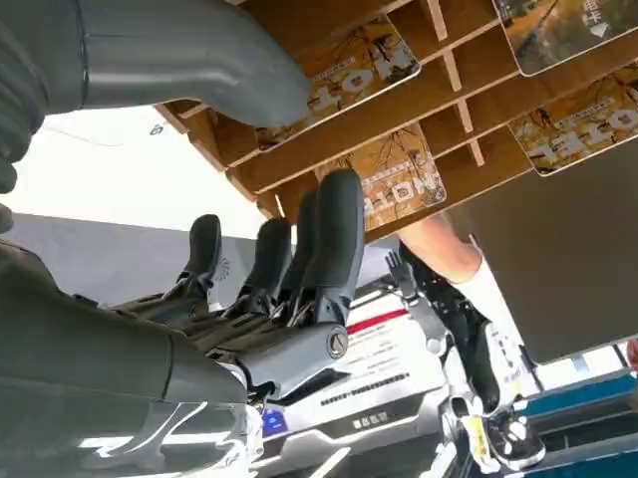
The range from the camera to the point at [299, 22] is 6.0 in.
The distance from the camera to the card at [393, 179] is 8.2 in.
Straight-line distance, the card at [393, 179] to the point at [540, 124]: 2.6 in.
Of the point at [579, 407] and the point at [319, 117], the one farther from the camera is the point at [579, 407].
